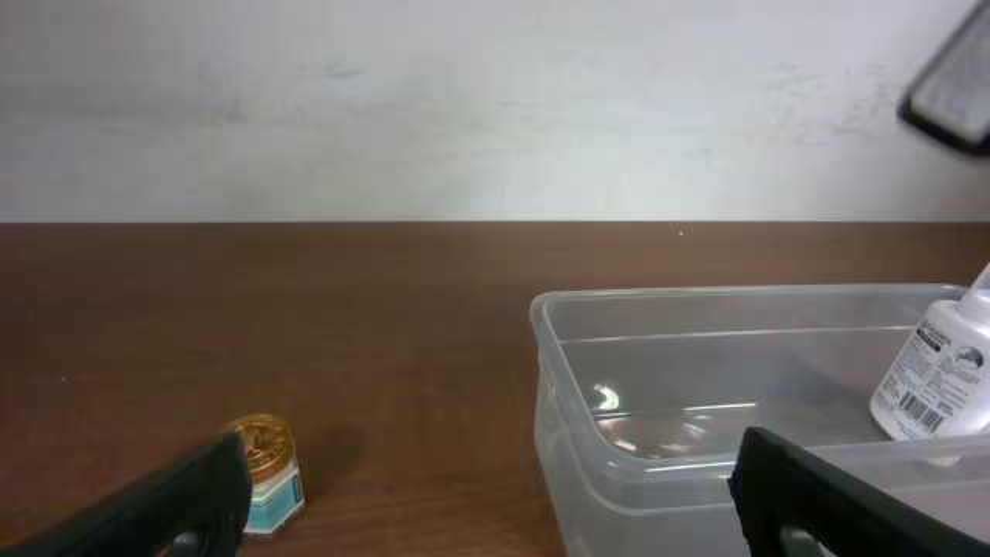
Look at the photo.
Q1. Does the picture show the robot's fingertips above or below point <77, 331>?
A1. below

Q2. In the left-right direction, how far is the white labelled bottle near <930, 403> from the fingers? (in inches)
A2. 11.0 in right

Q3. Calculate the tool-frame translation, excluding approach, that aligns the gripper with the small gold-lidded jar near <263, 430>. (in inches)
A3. 4.6 in left, 4.2 in down

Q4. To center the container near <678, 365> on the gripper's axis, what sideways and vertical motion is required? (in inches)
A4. 4.7 in right, 5.0 in down

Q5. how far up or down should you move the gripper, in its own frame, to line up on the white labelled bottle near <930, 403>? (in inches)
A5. 5.5 in down

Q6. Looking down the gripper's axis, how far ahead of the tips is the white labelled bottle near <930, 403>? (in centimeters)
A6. 18.3 cm

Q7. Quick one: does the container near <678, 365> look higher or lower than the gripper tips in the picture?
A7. higher

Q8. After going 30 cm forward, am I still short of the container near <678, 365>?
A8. no

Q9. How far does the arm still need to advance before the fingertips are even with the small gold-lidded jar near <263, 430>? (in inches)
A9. 4.7 in

